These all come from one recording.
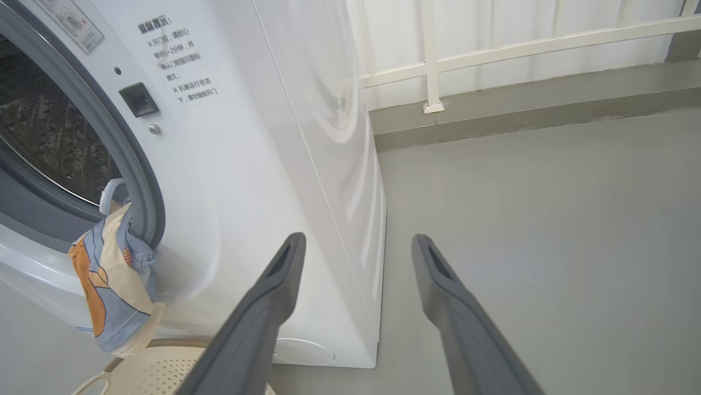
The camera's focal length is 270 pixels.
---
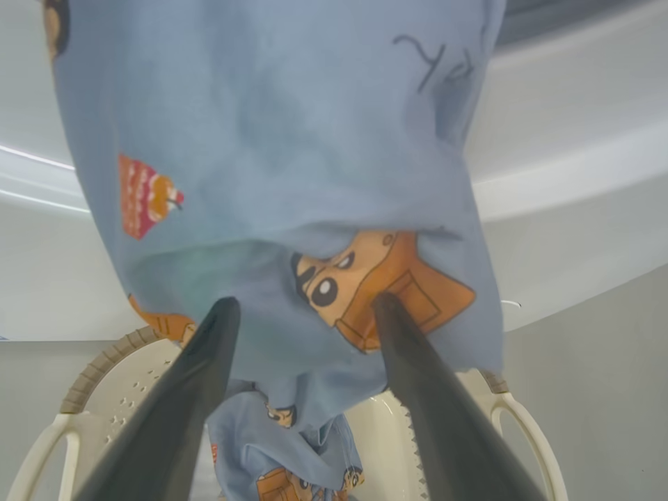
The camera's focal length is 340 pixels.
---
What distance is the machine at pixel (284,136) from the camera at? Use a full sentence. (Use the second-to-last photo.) The range from the camera to the machine at pixel (284,136) is 185 mm.
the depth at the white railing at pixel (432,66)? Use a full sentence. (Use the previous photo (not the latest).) Seen from the camera, the white railing at pixel (432,66) lies at a depth of 770 mm.
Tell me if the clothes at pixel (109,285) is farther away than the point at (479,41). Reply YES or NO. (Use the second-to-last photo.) NO
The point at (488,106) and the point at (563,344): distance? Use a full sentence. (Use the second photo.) The distance from the point at (488,106) to the point at (563,344) is 415 mm.
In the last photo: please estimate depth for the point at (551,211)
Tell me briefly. The point at (551,211) is at a depth of 173 mm.
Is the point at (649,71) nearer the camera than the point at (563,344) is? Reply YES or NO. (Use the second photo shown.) YES
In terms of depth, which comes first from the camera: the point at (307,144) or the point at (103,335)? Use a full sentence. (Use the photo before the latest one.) The nearer to the camera, of the point at (307,144) and the point at (103,335), is the point at (307,144).
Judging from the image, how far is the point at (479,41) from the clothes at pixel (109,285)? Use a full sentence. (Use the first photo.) The distance from the point at (479,41) to the clothes at pixel (109,285) is 940 mm.
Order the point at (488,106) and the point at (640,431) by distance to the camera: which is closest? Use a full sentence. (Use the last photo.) Of the point at (640,431) and the point at (488,106), the one nearer the lens is the point at (488,106).
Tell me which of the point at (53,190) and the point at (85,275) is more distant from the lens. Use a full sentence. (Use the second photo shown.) Of the point at (53,190) and the point at (85,275), the one farther from the camera is the point at (85,275).
